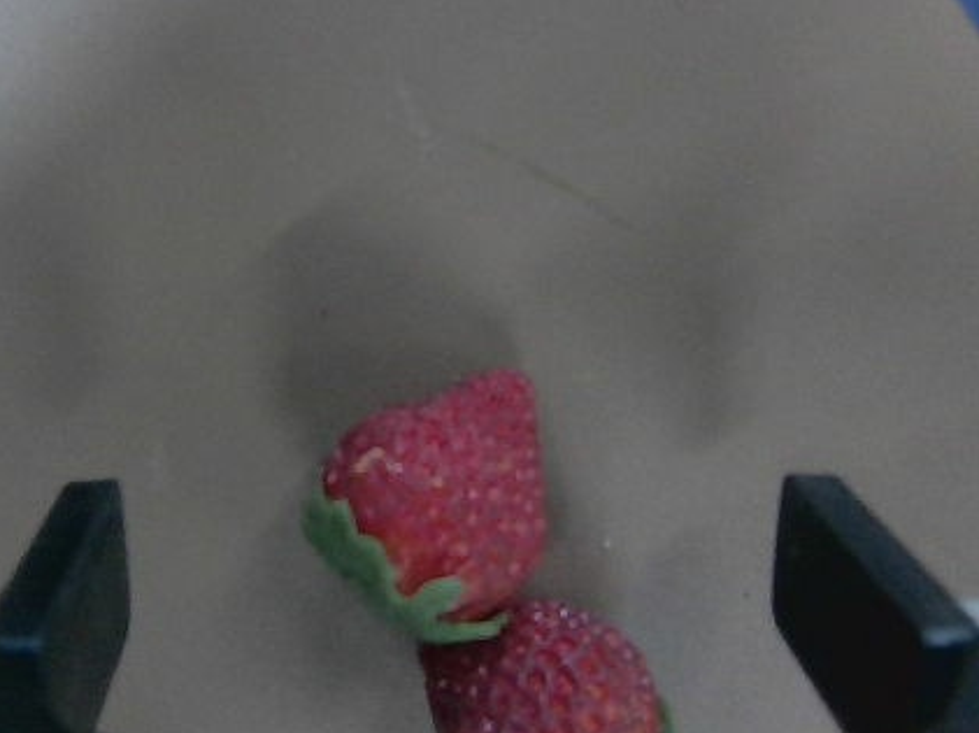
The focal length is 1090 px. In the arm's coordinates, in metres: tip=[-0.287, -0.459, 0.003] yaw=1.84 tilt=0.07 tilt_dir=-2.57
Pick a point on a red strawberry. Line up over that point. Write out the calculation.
Red strawberry: pixel (429, 503)
Where the gripper would land: (446, 519)
Error right in the image ≈ -0.003 m
Error up in the image ≈ 0.013 m
Image right, in the arm's axes = (cos(yaw), sin(yaw)) = (cos(1.84), sin(1.84)) = (-0.266, 0.964)
Image up, in the arm's axes = (-sin(yaw), cos(yaw)) = (-0.964, -0.266)
Move = error right × image right + error up × image up = -0.003 × (-0.266, 0.964) + 0.013 × (-0.964, -0.266) = (-0.012, -0.006) m
New position = tip + move = (-0.287, -0.459) + (-0.012, -0.006) = (-0.299, -0.465) m
Length of the move = √((-0.012)² + (-0.006)²) = 0.013 m
Already lined up (within 0.02 m)? 0.013 < 0.02, so yes
